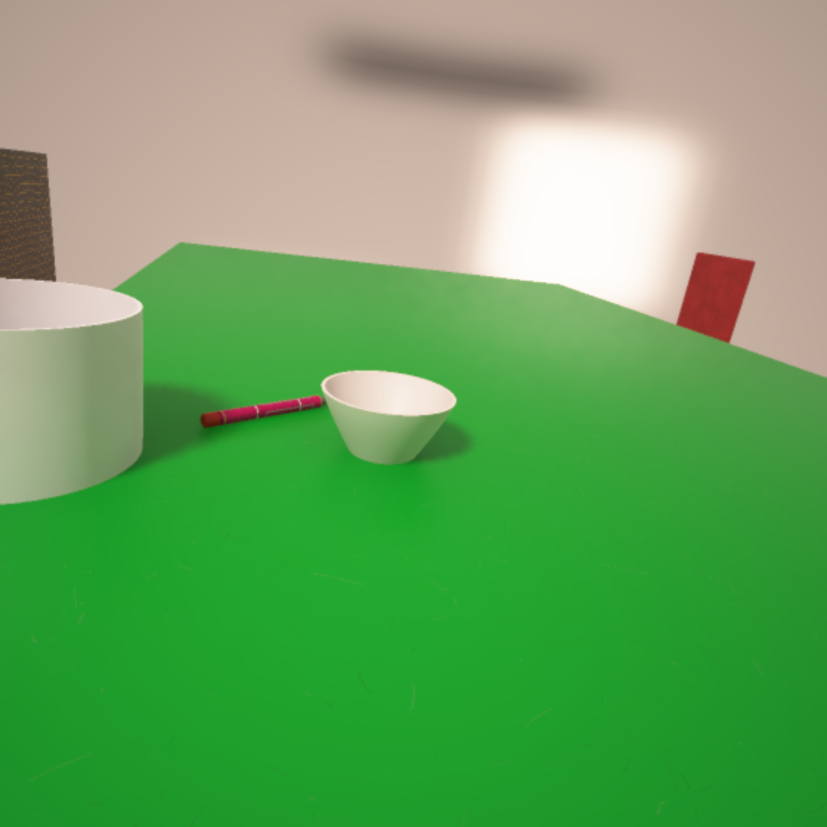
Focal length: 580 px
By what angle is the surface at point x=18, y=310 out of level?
around 89 deg

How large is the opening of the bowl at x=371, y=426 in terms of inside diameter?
around 3.6 inches

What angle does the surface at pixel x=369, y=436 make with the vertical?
around 27 deg

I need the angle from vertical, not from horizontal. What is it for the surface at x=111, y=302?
around 1 deg

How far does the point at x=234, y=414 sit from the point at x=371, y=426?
around 4.7 inches

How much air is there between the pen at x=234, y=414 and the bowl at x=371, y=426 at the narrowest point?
around 2.0 inches

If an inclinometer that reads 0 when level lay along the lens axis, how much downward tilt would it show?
around 20 deg

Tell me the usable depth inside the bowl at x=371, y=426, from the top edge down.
around 1.5 inches

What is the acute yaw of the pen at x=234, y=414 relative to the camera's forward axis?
around 43 deg

